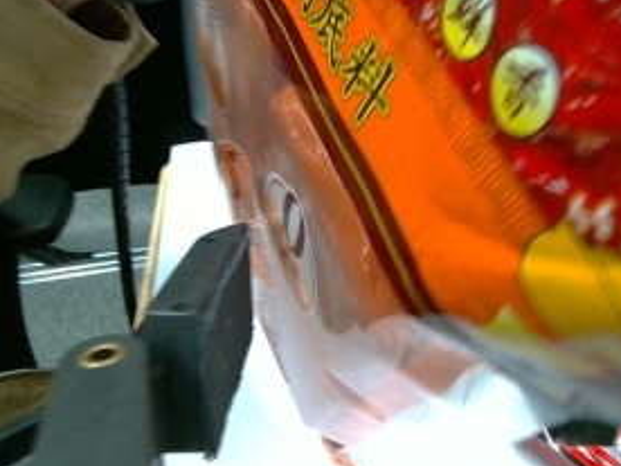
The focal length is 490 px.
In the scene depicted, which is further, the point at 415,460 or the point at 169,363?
the point at 415,460

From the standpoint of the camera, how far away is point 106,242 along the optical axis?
4.684 ft

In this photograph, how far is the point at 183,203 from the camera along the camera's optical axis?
40.9 centimetres

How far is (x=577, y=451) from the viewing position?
0.696ft

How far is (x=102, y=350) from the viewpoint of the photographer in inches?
2.90

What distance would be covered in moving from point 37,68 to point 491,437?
0.28 metres

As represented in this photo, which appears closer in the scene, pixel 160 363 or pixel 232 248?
pixel 160 363

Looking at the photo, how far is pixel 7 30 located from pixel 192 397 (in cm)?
22.4

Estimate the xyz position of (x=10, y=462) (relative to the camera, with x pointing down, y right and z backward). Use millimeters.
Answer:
(32, -42, -70)

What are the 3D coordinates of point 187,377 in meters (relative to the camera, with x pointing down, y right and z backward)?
(0.023, -0.019, -0.078)

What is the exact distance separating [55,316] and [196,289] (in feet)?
4.24

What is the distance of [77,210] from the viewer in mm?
1560

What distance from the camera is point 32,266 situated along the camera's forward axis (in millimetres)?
1357

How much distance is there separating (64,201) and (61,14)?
21.8 cm

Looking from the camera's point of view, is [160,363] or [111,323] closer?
[160,363]

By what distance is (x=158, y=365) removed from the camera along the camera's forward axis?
0.249 feet

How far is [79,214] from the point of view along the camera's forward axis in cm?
153.7

